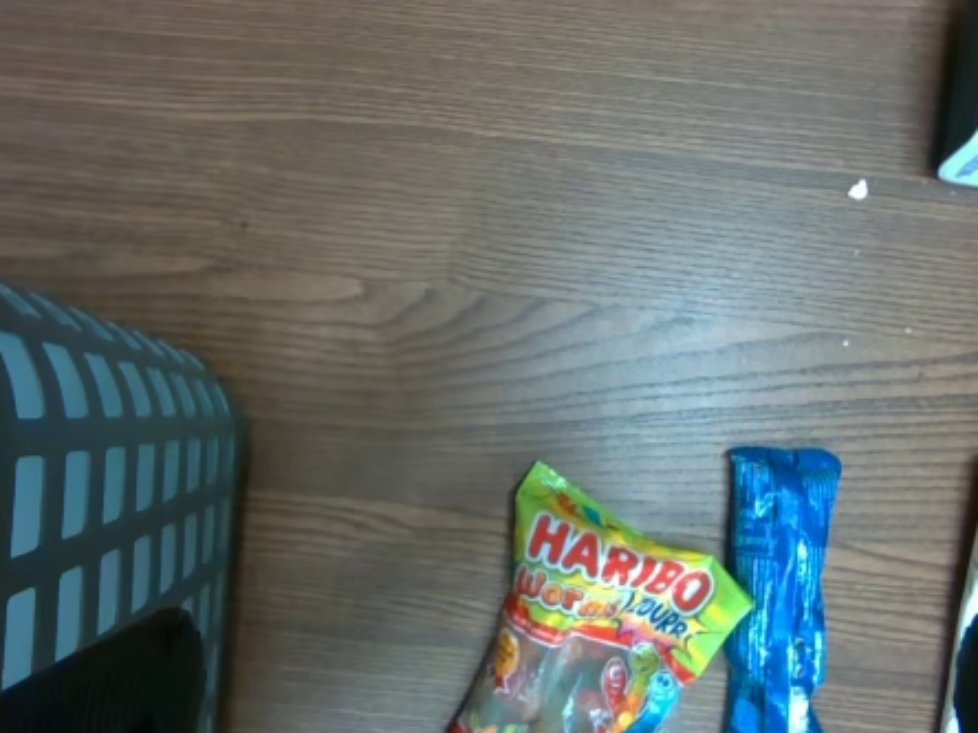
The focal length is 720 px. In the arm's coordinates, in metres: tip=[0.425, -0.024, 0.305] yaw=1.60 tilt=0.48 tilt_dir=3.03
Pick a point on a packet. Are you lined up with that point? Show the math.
Packet: pixel (626, 606)
Spot straight below the gripper: (528, 468)
Error right in the image ≈ 0.051 m
Error up in the image ≈ -0.070 m
Image right, in the arm's axes = (cos(yaw), sin(yaw)) = (cos(1.60), sin(1.60)) = (-0.029, 1.000)
Image up, in the arm's axes = (-sin(yaw), cos(yaw)) = (-1.000, -0.029)
Move = error right × image right + error up × image up = 0.051 × (-0.029, 1.000) + (-0.070) × (-1.000, -0.029) = (0.069, 0.053) m
Target = tip + move = (0.425, -0.024) + (0.069, 0.053) = (0.494, 0.029) m
Distance to move = √(0.069² + 0.053²) = 0.087 m
Lined up (within 0.02 m)? 0.087 ≥ 0.02, so no
